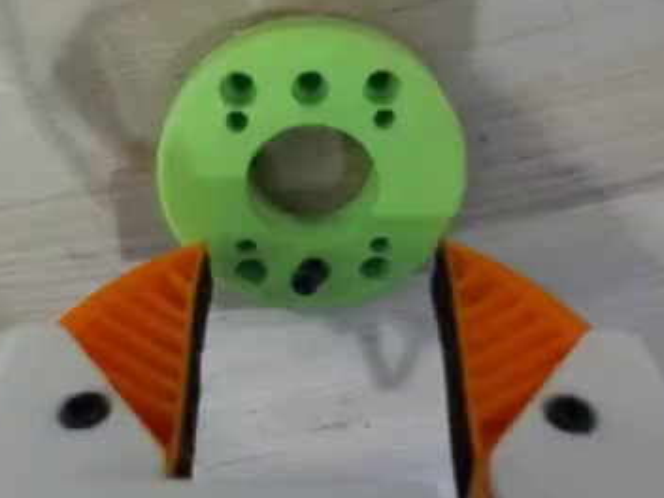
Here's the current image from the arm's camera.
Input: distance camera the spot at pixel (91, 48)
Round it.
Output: Measured from the camera, the spot at pixel (91, 48) is 0.19 m away.
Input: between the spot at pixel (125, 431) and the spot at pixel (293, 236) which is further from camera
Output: Of the spot at pixel (125, 431) and the spot at pixel (293, 236), the one sitting further away is the spot at pixel (293, 236).
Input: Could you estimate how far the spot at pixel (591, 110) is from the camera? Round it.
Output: The z-distance from the camera to the spot at pixel (591, 110) is 0.21 m.
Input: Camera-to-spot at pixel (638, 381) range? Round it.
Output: In camera coordinates, the spot at pixel (638, 381) has a depth of 0.13 m.
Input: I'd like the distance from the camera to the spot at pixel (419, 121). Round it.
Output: From where the picture was taken, the spot at pixel (419, 121) is about 0.19 m away.
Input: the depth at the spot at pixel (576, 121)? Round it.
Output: The camera sees the spot at pixel (576, 121) at a depth of 0.21 m.
